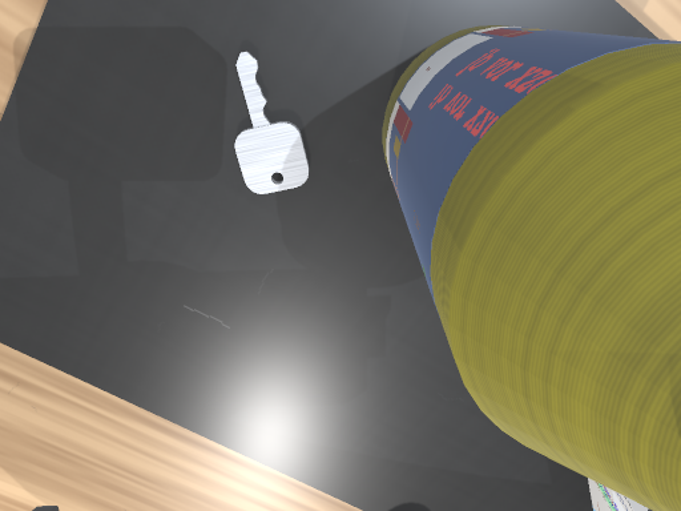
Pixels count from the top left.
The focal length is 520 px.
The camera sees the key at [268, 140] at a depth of 6.5 in.
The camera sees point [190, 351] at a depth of 8.0 in.
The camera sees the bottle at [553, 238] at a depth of 2.3 in.
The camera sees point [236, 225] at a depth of 7.1 in.
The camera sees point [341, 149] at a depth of 6.7 in.
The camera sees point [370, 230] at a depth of 7.2 in.
